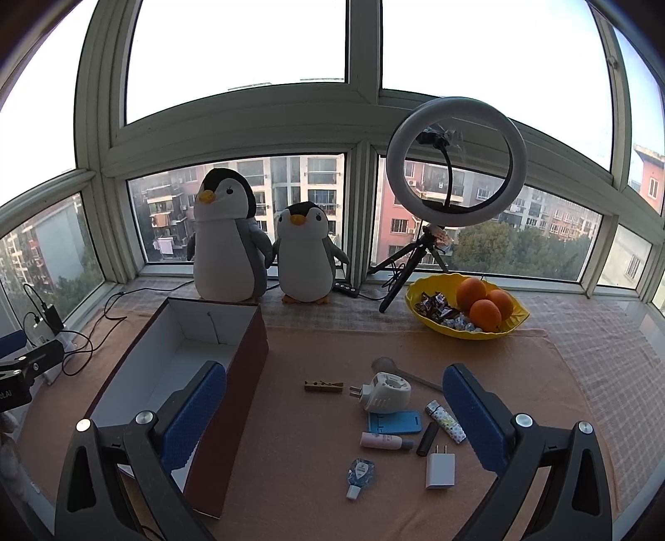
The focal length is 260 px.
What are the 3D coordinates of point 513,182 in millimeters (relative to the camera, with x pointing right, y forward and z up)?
(316, 341, 189)

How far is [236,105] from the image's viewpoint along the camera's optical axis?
1.295 ft

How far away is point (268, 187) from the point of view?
55.4 cm

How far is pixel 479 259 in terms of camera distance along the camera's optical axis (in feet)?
2.101

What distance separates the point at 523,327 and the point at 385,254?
1.302 feet

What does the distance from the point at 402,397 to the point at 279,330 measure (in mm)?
271

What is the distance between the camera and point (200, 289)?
534 mm

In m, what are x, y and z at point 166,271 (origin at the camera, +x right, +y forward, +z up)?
(-0.498, 0.647, 0.052)

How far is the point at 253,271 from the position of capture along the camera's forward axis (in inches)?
20.80

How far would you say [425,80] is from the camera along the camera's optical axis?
386 millimetres

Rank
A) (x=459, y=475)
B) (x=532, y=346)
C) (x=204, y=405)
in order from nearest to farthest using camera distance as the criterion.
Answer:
(x=204, y=405) → (x=459, y=475) → (x=532, y=346)

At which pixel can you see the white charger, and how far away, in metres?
(439,470), 0.238 metres

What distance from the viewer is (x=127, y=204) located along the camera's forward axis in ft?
1.785

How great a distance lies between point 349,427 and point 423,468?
12.1 cm

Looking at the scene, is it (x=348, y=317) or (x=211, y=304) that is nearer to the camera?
(x=211, y=304)

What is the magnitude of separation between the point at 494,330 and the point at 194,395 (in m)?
0.525

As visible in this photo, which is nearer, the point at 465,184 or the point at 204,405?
the point at 204,405

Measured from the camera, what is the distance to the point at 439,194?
545mm
